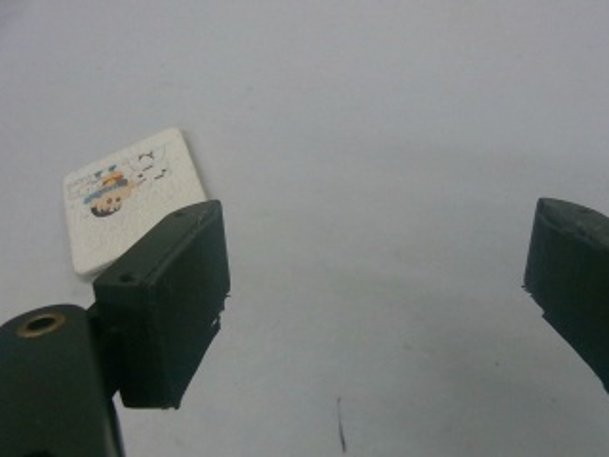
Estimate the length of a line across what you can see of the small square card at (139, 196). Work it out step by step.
Real size ~ 5.7 cm
Endpoints: (69, 228), (195, 171)
Size in the image = sqrt((195 - 69)**2 + (228 - 171)**2) = 138 px
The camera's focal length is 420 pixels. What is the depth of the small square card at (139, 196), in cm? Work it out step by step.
Depth = focal length * real size / size in the image = 420 * 5.7 / 138 = 17.3 cm
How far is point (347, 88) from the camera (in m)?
0.200
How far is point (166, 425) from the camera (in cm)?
13.0
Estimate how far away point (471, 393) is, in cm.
12.4
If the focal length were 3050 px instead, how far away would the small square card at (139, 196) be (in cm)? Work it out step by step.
Depth = focal length * real size / size in the image = 3050 * 5.7 / 138 = 126.0 cm
